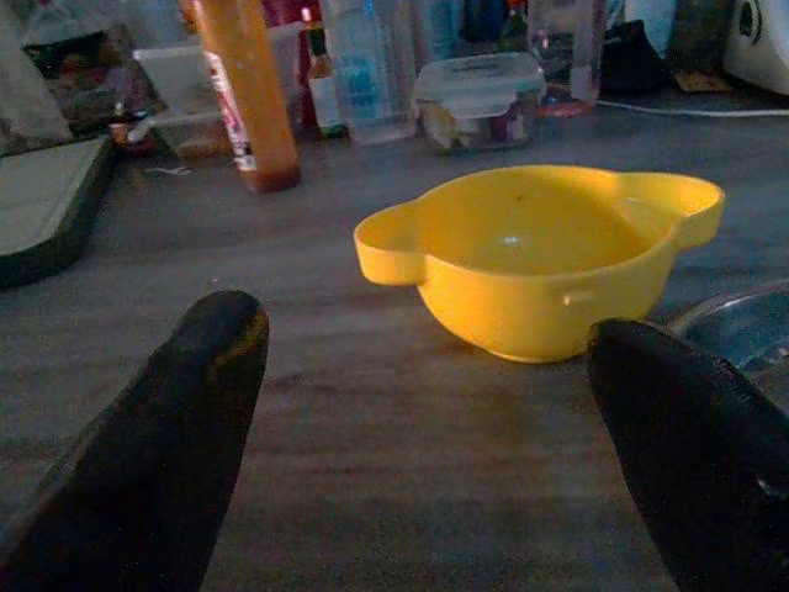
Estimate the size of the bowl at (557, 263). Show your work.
Real size: about 11.1 cm
Edge pixels: (360, 263), (672, 263)
Size in the image = 672 - 360 = 312 px
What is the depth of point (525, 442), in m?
0.171
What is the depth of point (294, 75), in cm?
53.0
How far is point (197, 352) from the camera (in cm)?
7.5
